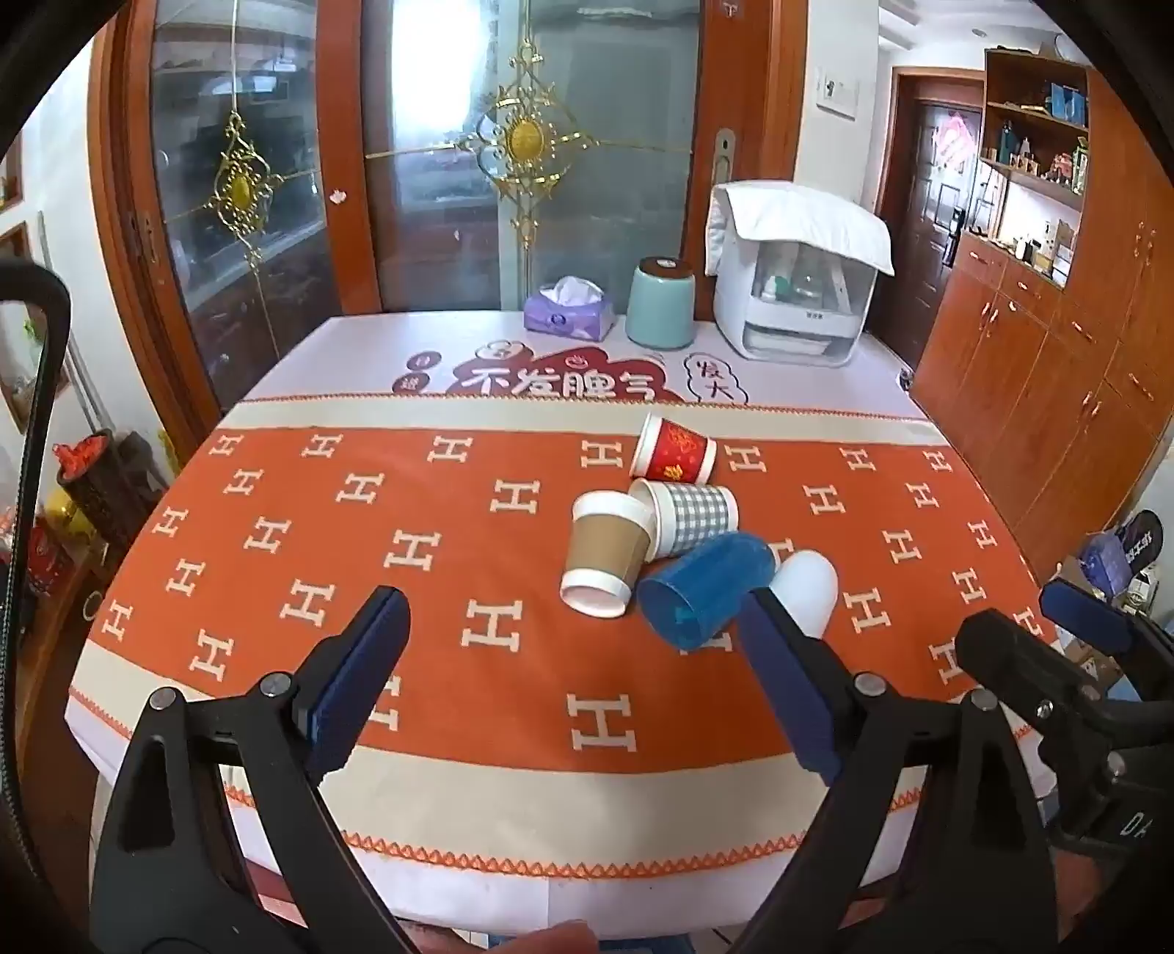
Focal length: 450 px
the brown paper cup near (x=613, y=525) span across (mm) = 61
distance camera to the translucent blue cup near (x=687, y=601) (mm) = 305
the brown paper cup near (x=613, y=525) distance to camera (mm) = 357
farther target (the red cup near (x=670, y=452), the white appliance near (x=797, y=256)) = white appliance
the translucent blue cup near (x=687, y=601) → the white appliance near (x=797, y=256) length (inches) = 23.7
